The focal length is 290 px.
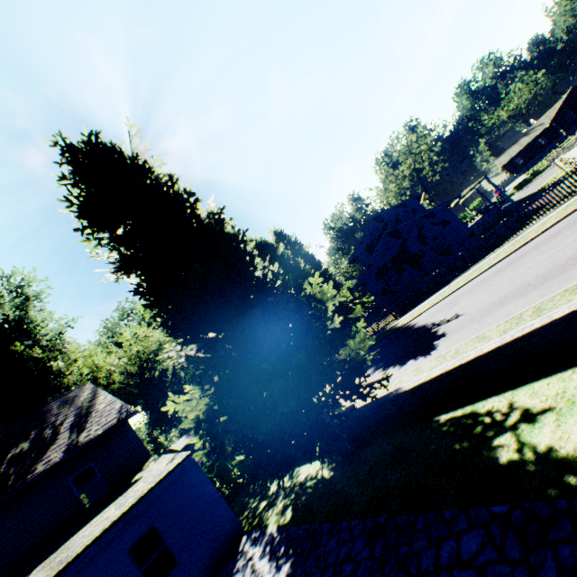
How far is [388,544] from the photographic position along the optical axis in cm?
525

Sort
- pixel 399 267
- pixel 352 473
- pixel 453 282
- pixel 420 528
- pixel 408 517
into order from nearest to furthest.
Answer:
pixel 420 528, pixel 408 517, pixel 352 473, pixel 453 282, pixel 399 267

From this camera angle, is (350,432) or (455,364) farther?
(350,432)

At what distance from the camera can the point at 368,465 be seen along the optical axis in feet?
26.6

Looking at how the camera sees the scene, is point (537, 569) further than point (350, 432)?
No

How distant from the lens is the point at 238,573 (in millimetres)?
8359

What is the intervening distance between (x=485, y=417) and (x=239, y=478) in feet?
46.6

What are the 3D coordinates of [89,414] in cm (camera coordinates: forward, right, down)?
(1591, -1097, 694)

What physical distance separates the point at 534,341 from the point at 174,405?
1016cm

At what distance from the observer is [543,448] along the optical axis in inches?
181

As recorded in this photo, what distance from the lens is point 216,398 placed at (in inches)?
337

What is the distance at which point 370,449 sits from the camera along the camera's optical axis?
879cm

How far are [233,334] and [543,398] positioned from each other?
7402mm

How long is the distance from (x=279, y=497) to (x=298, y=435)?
15.2 ft

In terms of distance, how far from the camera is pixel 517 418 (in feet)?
18.1

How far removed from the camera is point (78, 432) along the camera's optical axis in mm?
14547

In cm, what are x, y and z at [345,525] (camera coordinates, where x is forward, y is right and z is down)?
(662, 131, 543)

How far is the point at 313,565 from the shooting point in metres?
6.27

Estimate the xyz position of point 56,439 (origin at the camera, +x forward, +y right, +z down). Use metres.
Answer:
(14.35, -11.55, 7.51)

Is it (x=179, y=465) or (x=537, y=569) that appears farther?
(x=179, y=465)

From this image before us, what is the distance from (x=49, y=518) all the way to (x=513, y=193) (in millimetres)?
57907

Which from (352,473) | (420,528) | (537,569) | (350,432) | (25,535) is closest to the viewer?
(537,569)

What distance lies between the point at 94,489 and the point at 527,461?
26128mm
